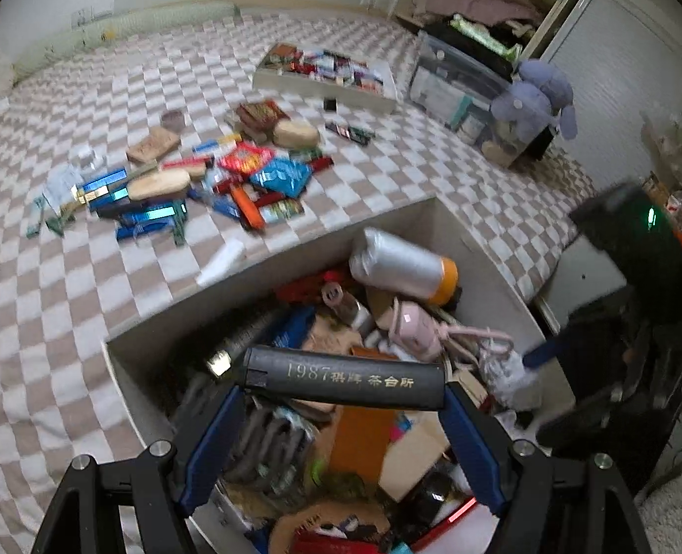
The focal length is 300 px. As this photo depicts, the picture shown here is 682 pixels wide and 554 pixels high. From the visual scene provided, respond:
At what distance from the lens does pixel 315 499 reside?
172mm

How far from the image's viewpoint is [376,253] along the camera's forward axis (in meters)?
0.231

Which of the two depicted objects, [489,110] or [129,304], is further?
[489,110]

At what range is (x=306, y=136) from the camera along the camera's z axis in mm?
427

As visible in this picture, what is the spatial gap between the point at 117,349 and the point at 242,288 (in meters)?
0.097

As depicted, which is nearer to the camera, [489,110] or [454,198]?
[454,198]

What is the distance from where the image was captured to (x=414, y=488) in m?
0.194

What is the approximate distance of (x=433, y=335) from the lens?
246 millimetres

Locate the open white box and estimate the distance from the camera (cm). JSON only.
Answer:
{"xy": [490, 275], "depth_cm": 27.2}

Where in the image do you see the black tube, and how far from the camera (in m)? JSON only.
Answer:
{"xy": [344, 376], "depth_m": 0.107}

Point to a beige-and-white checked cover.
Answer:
[45, 314]

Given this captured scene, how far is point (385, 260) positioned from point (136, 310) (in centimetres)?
24.5

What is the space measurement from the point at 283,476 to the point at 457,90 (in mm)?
775

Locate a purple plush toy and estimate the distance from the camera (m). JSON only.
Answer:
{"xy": [533, 97], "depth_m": 0.473}

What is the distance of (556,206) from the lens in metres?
0.599

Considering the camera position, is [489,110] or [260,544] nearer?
[260,544]

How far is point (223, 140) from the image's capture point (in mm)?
414

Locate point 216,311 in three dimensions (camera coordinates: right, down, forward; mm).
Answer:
(-89, 24, 204)

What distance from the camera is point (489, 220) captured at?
0.481 metres

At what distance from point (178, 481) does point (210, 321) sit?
0.539 ft

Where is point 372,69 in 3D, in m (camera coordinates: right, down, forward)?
(0.089, -0.597, 0.717)
